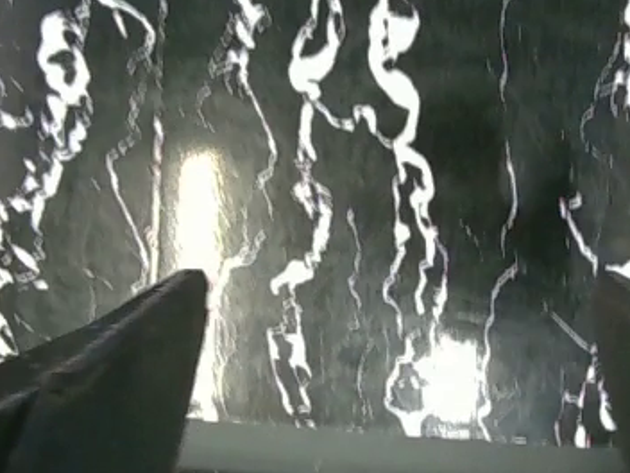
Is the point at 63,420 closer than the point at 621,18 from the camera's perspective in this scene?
Yes

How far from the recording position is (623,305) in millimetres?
123

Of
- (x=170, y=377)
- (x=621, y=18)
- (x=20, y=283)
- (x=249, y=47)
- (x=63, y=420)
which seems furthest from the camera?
(x=20, y=283)

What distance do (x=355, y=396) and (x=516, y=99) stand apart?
0.169 m

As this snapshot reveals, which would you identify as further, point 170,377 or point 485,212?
point 485,212

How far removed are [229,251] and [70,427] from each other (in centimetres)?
26.9

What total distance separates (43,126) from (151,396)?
0.289 meters

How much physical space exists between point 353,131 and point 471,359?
0.128 m

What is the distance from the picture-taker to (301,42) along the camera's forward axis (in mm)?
347

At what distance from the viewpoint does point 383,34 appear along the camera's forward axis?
0.339 m

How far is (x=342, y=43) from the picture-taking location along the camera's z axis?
13.51 inches

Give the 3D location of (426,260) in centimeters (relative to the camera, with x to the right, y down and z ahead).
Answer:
(5.6, 1.2, 34.6)

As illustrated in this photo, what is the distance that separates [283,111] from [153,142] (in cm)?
6.9

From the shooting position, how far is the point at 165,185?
0.368m

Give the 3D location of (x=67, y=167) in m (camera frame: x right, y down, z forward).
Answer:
(-0.126, -0.036, 0.377)

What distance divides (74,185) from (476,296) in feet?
0.701

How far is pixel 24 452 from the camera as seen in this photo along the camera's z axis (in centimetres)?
8.6

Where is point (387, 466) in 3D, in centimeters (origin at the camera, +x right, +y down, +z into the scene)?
(3.8, 11.7, 36.2)

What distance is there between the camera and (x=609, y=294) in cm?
13.2

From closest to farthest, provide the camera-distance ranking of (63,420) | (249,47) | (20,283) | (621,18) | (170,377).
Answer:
(63,420) → (170,377) → (621,18) → (249,47) → (20,283)

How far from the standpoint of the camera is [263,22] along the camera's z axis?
35.0 centimetres

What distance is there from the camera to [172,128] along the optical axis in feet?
1.194

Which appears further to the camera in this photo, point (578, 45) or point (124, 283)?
point (124, 283)
